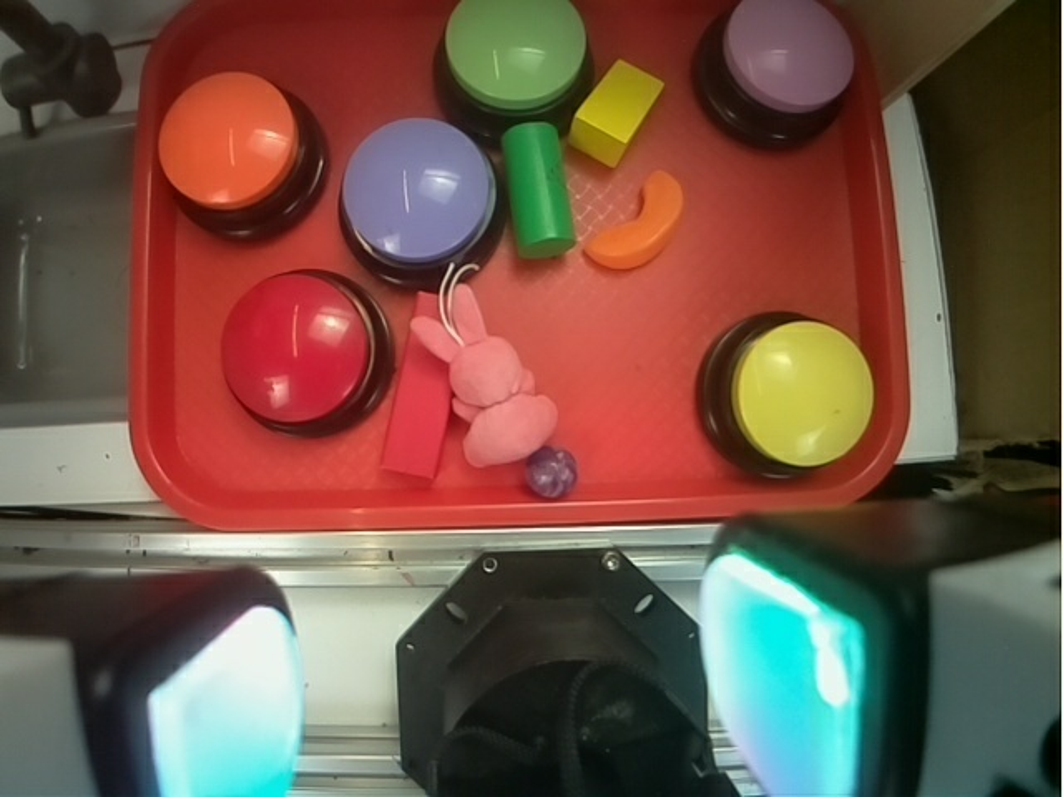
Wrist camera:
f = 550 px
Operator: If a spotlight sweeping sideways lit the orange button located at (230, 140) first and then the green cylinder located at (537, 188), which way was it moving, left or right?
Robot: Right.
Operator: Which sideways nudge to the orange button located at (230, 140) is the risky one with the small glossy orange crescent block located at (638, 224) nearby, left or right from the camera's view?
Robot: Right.
